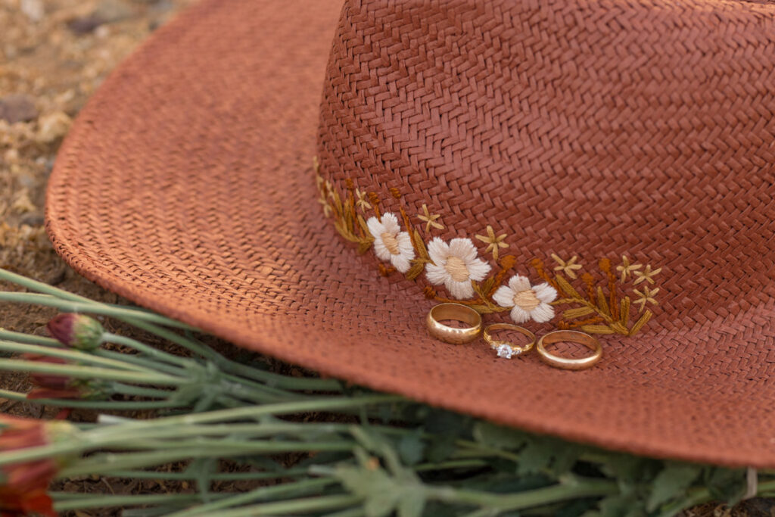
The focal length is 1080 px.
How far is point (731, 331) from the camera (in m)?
0.344
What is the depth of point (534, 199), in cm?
32.5
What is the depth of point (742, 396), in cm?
32.4
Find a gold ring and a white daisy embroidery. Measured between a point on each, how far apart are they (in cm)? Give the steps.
Gold ring: pixel (570, 338), depth ≈ 34.2 cm
White daisy embroidery: pixel (526, 300), depth ≈ 34.1 cm
Difference in the image plane ≈ 1.9 cm
Depth difference = 34.2 - 34.1 = 0.1 cm
Straight-line distance = √(difference in the image plane² + depth difference²) = √(1.9² + 0.1²) = 1.9 cm
